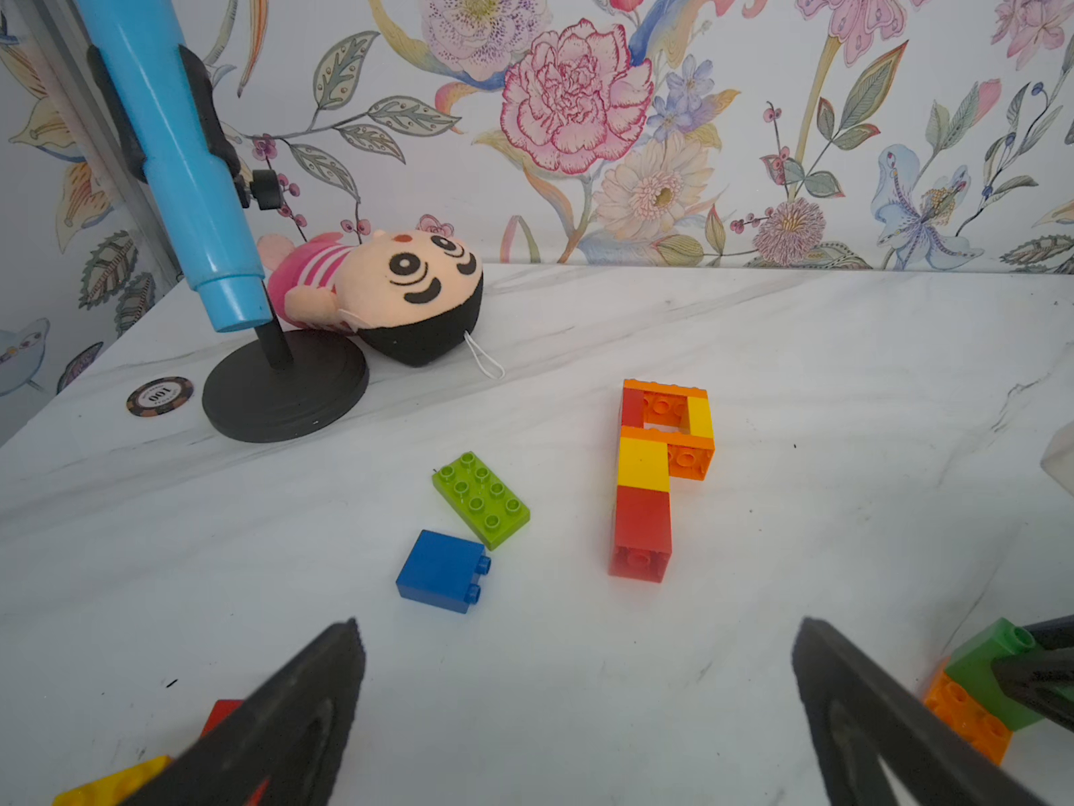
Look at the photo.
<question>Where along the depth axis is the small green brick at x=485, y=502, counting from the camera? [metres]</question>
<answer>About 0.28 metres</answer>
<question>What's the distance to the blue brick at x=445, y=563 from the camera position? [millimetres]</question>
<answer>About 248 millimetres</answer>
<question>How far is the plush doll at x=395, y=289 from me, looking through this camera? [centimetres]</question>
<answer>About 33 centimetres</answer>
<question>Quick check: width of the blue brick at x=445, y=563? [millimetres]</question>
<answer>About 39 millimetres</answer>
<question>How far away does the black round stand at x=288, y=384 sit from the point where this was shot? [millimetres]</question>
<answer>About 336 millimetres</answer>
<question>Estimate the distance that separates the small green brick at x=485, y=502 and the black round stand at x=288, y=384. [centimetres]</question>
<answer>About 18 centimetres</answer>
